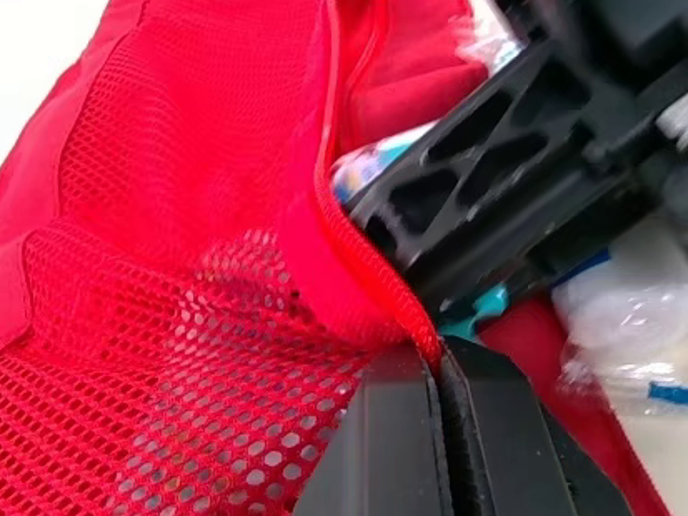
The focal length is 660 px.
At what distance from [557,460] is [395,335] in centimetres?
3.9

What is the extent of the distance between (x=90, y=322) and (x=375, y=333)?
8.8 cm

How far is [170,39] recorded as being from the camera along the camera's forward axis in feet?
0.84

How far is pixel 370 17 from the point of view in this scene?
213 millimetres

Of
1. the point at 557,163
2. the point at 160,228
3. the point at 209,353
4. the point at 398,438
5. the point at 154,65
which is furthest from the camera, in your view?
the point at 154,65

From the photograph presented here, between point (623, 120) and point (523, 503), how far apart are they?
6.2 centimetres

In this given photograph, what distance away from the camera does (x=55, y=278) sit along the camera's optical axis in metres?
0.17

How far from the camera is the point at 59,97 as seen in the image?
0.25m

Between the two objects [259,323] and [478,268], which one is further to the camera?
[259,323]

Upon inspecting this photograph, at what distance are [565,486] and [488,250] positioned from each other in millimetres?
49

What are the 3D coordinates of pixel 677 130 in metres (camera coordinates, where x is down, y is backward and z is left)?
(-0.018, -0.091, -0.047)

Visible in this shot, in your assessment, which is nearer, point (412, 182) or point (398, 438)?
point (398, 438)

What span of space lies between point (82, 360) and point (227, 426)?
2.01 inches

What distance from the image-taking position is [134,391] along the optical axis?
137 millimetres

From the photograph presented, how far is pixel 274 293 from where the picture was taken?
0.14 m

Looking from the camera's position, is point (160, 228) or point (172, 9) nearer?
point (160, 228)

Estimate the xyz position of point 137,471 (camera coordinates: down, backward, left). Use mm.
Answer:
(39, -118, 38)

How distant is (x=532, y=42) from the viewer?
0.402 feet

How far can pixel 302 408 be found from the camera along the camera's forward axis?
115 mm

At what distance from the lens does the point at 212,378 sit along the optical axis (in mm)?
132

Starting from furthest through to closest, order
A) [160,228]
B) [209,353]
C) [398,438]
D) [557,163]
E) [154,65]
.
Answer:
[154,65]
[160,228]
[209,353]
[557,163]
[398,438]

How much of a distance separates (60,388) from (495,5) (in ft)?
0.39

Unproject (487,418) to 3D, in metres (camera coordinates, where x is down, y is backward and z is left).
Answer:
(0.017, -0.068, -0.015)
